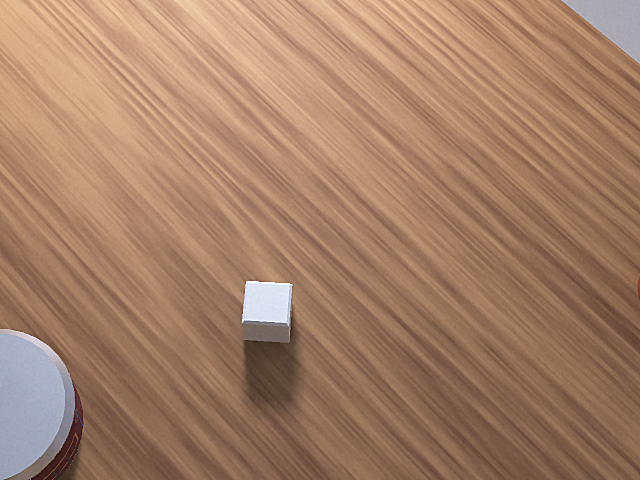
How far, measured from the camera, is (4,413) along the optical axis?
58.8 cm

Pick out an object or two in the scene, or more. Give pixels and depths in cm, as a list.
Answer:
- cube [267,311]: 62.7 cm

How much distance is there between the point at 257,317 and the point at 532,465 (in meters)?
0.158

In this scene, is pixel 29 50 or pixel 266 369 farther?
pixel 29 50

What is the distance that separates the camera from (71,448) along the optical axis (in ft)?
1.970

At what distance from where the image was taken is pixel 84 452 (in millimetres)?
616

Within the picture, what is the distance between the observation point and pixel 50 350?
1.990 ft

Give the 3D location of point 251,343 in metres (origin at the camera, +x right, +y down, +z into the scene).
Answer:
(-0.036, 0.055, 0.645)

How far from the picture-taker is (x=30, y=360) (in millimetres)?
601

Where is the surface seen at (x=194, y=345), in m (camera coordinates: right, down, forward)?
(-0.066, 0.056, 0.644)

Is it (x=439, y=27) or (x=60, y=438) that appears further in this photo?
(x=439, y=27)

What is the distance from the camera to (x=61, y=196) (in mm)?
683

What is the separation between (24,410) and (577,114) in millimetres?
355

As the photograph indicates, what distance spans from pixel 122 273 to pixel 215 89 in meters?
0.129

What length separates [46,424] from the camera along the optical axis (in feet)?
1.922

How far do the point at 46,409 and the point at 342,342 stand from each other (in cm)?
15.7

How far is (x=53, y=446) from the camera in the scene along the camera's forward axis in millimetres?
582

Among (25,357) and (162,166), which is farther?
(162,166)
